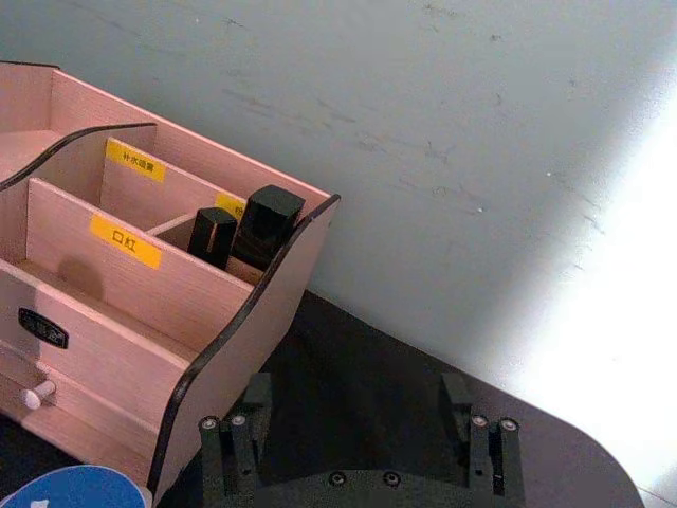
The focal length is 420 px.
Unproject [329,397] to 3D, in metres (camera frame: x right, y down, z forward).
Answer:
(-0.005, 0.113, 0.327)

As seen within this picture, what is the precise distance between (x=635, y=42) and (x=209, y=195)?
0.328 m

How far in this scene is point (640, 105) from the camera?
1.037 feet

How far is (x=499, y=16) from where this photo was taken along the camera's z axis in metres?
0.322

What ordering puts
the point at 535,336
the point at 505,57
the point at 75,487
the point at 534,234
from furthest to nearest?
the point at 535,336 → the point at 534,234 → the point at 505,57 → the point at 75,487

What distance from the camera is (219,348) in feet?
0.655

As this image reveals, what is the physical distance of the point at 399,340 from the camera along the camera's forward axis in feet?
1.406

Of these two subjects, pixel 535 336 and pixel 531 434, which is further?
pixel 535 336

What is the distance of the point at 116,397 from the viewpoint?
0.694 feet

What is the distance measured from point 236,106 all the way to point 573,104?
0.301 metres

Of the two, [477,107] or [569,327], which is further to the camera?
[569,327]

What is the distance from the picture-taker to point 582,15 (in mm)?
306

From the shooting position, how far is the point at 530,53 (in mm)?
324

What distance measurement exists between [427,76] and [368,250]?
0.170 m

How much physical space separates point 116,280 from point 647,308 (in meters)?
0.431

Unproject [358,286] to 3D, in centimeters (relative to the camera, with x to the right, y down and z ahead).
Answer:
(2.3, 3.4, 44.4)

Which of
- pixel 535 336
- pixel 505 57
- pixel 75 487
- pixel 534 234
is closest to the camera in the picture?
pixel 75 487

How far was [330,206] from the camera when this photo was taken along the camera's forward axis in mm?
301

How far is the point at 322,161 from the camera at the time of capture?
0.406 metres

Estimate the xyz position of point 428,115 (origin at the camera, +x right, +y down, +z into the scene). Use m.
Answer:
(0.081, -0.121, 0.363)

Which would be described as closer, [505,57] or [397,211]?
[505,57]

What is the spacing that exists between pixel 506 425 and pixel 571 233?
0.931 ft

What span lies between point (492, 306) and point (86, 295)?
34.7cm
